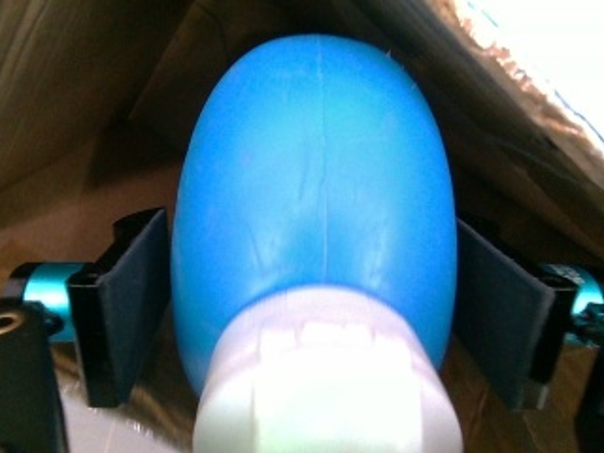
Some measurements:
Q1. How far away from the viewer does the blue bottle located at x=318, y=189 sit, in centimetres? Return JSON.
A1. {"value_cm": 7.2}

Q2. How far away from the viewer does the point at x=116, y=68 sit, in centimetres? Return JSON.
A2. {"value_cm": 13.8}

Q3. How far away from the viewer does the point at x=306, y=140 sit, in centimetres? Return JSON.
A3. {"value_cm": 7.5}

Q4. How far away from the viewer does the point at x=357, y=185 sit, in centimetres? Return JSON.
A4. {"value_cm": 7.4}

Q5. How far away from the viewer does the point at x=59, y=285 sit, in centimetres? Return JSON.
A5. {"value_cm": 7.2}

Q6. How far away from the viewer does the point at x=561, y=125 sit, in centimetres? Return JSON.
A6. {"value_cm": 6.7}

